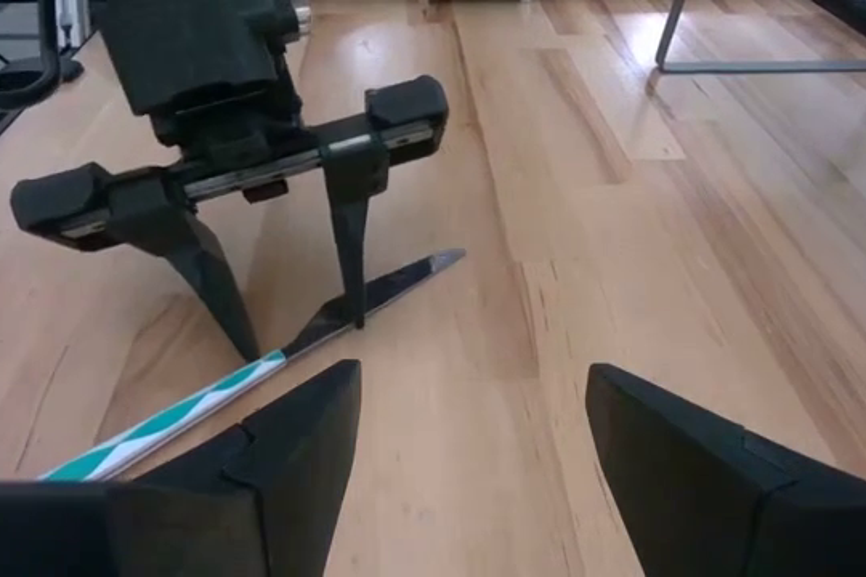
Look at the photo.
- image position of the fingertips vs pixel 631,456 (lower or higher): higher
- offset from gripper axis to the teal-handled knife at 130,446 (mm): left: 130, down: 72
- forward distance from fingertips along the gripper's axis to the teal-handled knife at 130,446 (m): 0.073
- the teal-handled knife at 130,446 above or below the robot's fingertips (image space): below
